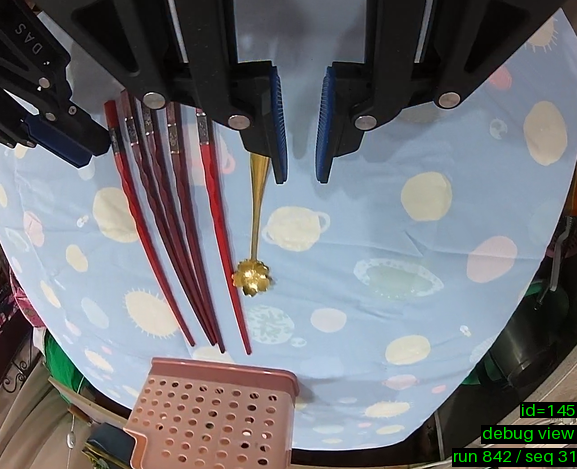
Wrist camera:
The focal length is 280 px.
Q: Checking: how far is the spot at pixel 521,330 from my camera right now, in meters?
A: 0.362 metres
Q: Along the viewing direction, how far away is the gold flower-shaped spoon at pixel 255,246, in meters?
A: 0.194 metres
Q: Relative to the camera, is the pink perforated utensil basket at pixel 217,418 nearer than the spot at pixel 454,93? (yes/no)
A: no
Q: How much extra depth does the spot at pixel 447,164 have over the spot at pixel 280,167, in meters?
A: 0.036 metres
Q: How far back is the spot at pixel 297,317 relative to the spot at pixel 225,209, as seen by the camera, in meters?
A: 0.041 metres
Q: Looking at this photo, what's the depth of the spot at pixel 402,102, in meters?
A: 0.067 metres
